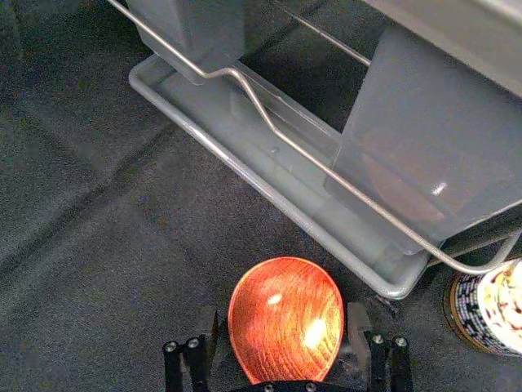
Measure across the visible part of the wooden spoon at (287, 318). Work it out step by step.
Physical span: about 6.2 cm
Opposite edges: (227, 321), (344, 317)
Span in the image = sqrt((344 - 227)^2 + (321 - 317)^2) = 117 px
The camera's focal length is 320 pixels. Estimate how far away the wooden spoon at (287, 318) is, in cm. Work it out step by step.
Depth = focal length * physical span / span in the image = 320 * 6.2 / 117 = 17.0 cm
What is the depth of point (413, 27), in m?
0.067
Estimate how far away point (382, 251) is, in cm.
19.0
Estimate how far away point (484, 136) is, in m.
0.083
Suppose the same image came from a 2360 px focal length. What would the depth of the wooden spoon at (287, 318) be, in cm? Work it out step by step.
Depth = focal length * physical span / span in the image = 2360 * 6.2 / 117 = 125.1 cm
